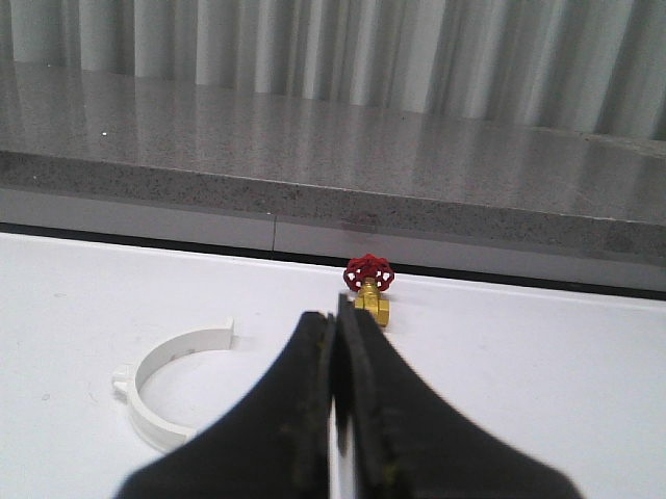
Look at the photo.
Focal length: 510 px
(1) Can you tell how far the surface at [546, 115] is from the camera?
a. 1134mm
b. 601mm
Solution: a
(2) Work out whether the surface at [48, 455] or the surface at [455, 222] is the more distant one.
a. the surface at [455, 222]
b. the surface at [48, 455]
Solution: a
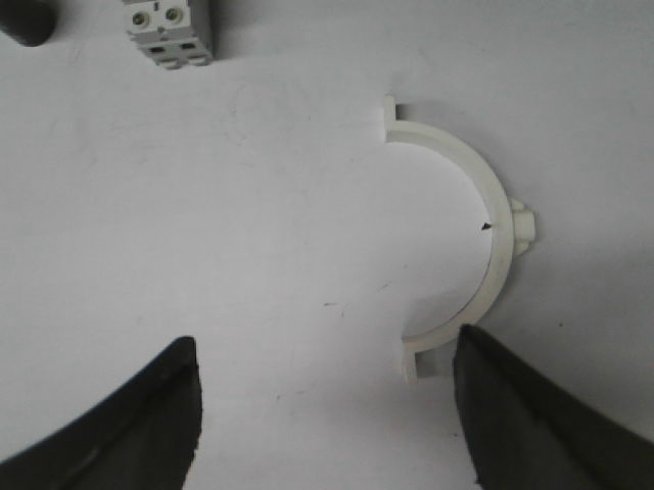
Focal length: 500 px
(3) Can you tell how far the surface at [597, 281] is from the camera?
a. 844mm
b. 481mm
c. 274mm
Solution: c
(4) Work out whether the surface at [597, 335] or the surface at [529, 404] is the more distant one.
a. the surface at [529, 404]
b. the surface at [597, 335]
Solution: b
